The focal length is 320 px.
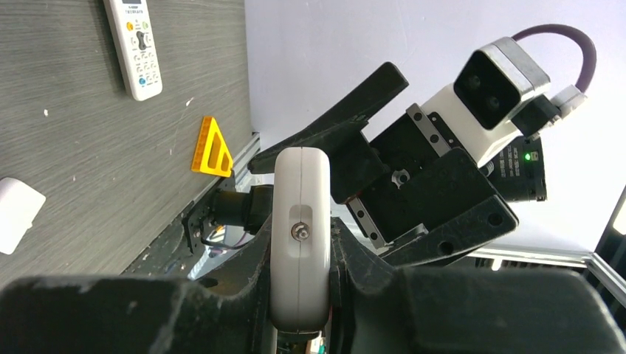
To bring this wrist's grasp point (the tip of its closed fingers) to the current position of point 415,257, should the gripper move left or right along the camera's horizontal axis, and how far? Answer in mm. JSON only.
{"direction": "right", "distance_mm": 63}

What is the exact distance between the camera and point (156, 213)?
0.419 metres

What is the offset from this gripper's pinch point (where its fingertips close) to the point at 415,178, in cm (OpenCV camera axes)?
(7.3, -1.8, 6.8)

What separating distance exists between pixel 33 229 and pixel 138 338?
30.5 centimetres

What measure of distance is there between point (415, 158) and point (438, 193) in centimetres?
3.2

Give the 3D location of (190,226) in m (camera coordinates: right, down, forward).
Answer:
(-0.192, 0.077, 0.497)

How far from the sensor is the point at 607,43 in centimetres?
65.9

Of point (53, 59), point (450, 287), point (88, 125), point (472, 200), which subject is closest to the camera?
point (450, 287)

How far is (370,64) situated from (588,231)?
0.729 meters

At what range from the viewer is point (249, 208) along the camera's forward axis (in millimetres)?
556

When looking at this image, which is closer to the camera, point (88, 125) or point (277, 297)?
point (277, 297)

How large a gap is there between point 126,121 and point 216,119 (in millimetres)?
239

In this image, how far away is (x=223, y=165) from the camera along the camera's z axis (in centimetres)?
61.2

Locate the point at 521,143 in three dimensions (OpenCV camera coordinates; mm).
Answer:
(163, -27, 246)

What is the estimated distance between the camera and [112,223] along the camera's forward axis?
0.340m

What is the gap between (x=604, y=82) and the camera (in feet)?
2.262

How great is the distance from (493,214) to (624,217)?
2.690 meters

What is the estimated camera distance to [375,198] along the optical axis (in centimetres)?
24.2

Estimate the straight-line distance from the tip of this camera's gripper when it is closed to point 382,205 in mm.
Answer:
105

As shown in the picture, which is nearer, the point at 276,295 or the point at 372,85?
the point at 276,295

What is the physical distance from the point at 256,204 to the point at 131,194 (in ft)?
0.709

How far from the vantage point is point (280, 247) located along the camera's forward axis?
0.091 m

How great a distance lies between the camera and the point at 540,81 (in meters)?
0.177

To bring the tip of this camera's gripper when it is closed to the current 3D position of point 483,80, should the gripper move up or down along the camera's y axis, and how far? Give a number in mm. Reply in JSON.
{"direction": "up", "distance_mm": 78}

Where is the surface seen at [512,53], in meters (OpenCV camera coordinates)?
(0.116, -0.072, 0.183)

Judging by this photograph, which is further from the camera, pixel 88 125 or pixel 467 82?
pixel 88 125

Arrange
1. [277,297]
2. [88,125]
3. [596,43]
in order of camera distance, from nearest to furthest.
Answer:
[277,297] < [88,125] < [596,43]
